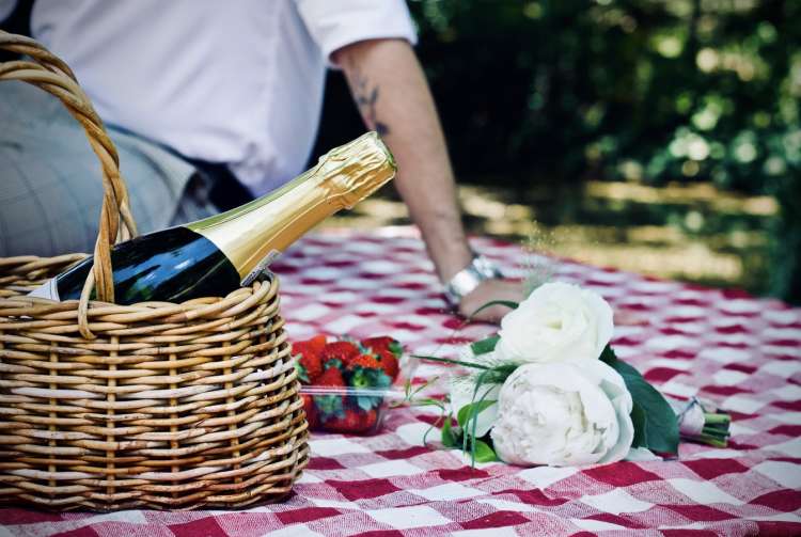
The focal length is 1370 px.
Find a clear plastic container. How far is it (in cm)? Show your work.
Pixel: (355, 404)
Edge pixels: (307, 419), (412, 377)
Size in pixels = √((412 - 307)² + (419 - 377)²) = 113 px
Actual size ≈ 8.9 cm
Distance = focal length · actual size / size in pixels = 1370 · 8.9 / 113 = 107.9 cm
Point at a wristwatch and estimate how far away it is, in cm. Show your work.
Pixel: (470, 279)
Edge pixels: (445, 297), (493, 263)
Size in pixels = √((493 - 445)² + (297 - 263)²) = 59 px
Actual size ≈ 6.1 cm
Distance = focal length · actual size / size in pixels = 1370 · 6.1 / 59 = 141.6 cm
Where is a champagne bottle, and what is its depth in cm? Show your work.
Pixel: (236, 235)
Edge pixels: (31, 293), (393, 161)
Size in pixels = √((393 - 31)² + (293 - 161)²) = 385 px
Actual size ≈ 26.4 cm
Distance = focal length · actual size / size in pixels = 1370 · 26.4 / 385 = 93.9 cm
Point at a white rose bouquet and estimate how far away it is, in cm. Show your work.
Pixel: (563, 390)
Edge pixels: (420, 358), (727, 422)
Size in pixels = √((727 - 420)² + (422 - 358)²) = 314 px
Actual size ≈ 23.0 cm
Distance = focal length · actual size / size in pixels = 1370 · 23.0 / 314 = 100.4 cm
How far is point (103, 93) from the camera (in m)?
1.48
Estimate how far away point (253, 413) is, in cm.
89.6
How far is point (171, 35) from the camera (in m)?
1.47
